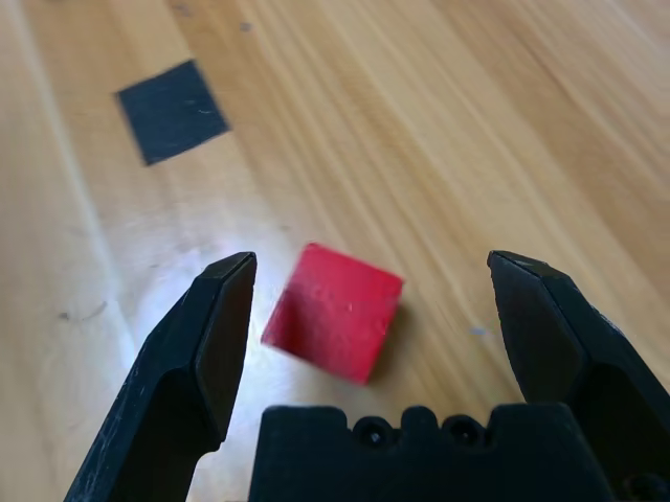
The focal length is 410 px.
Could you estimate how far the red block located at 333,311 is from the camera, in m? ~0.141 metres
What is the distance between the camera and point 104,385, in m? ~0.175 metres
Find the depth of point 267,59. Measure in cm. ~22.7 centimetres
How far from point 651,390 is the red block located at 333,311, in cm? ~8.9 centimetres
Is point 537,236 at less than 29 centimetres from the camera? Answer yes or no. Yes
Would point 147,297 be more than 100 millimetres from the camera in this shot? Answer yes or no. Yes
